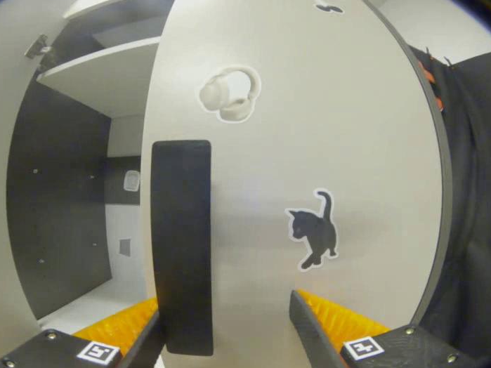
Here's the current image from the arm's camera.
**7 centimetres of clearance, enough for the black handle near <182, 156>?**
yes

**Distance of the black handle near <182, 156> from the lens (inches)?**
4.1 inches

